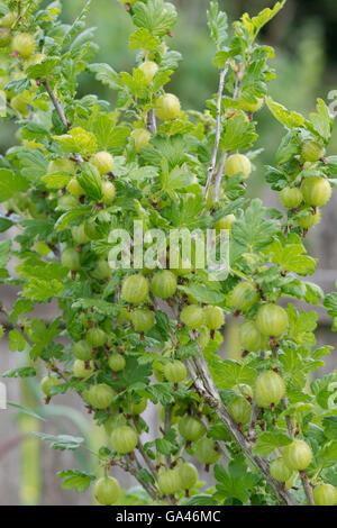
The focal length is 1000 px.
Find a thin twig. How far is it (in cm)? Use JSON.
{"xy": [217, 130], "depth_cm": 64.7}
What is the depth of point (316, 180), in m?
0.621
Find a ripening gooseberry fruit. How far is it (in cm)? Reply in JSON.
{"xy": [269, 389], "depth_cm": 59.8}
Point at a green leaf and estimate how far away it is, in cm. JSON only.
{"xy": [62, 442], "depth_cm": 70.9}
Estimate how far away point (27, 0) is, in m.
0.659
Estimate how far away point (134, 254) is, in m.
0.621
